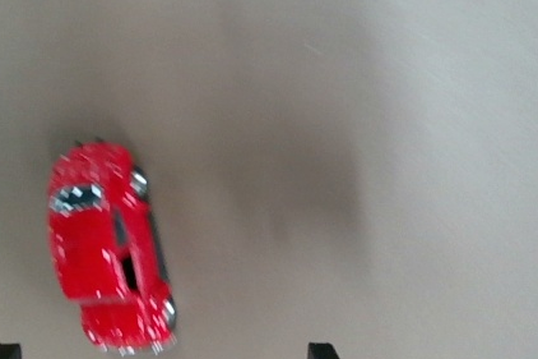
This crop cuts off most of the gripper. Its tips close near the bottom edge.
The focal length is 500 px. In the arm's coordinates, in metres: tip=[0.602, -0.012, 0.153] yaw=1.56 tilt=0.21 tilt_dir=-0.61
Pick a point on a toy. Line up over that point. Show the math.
Toy: pixel (106, 249)
Where the gripper would land: (193, 254)
Gap right in the image ≈ -0.032 m
Gap up in the image ≈ 0.016 m
Image right, in the arm's axes = (cos(yaw), sin(yaw)) = (cos(1.56), sin(1.56)) = (0.011, 1.000)
Image up, in the arm's axes = (-sin(yaw), cos(yaw)) = (-1.000, 0.011)
Move = gap right · image right + gap up · image up = -0.032 · (0.011, 1.000) + 0.016 · (-1.000, 0.011) = (-0.016, -0.032) m
New position = tip + move = (0.602, -0.012) + (-0.016, -0.032) = (0.586, -0.044) m
Distance to move = √((-0.016)² + (-0.032)²) = 0.036 m
Lined up already (within 0.02 m)? 0.036 ≥ 0.02, so no
